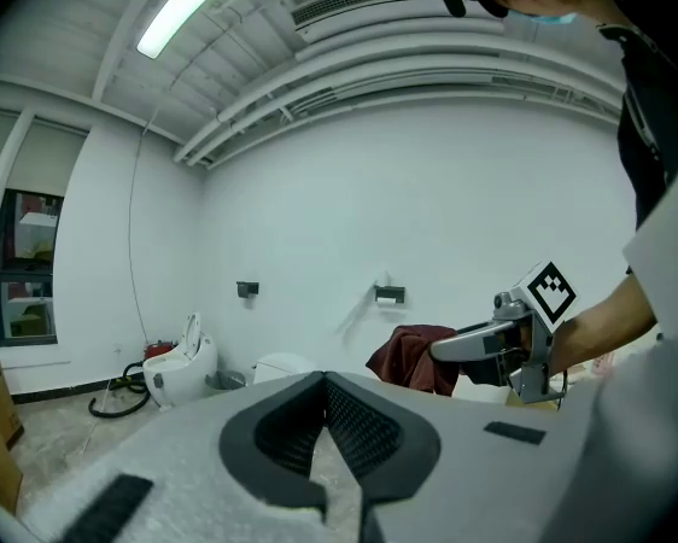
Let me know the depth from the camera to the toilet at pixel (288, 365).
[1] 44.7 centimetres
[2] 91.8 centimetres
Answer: 2
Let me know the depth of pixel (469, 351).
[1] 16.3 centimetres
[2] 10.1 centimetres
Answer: 1
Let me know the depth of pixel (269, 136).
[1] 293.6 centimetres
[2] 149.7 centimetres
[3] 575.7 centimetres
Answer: 2
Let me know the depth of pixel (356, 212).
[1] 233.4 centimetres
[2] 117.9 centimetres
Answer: 2
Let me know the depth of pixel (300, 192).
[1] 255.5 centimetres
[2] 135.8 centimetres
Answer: 2
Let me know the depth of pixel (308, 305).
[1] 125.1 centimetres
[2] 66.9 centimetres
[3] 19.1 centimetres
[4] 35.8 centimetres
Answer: 1
